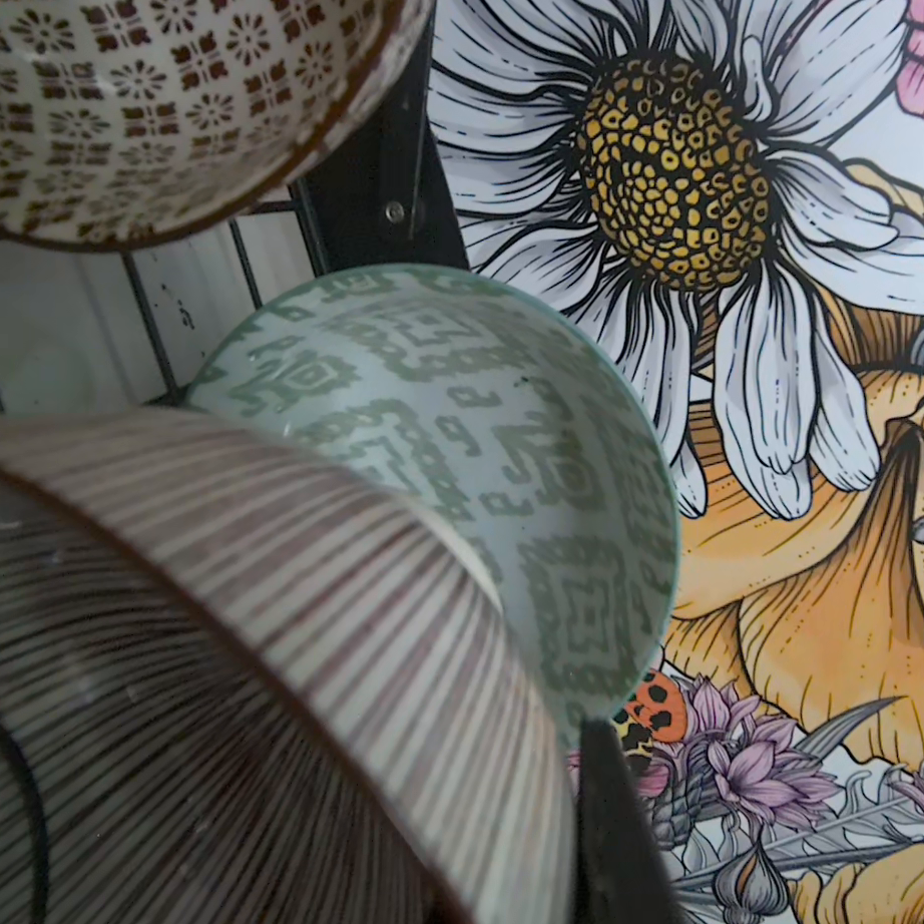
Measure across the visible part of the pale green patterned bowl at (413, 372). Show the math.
True size ~ 10.5 cm
Edges: (297, 289), (667, 620)
Apparent size = sqrt((667 - 297)**2 + (620 - 289)**2) = 496 px
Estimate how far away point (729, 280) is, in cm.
31.3
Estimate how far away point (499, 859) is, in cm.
5.8
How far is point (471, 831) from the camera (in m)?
0.057
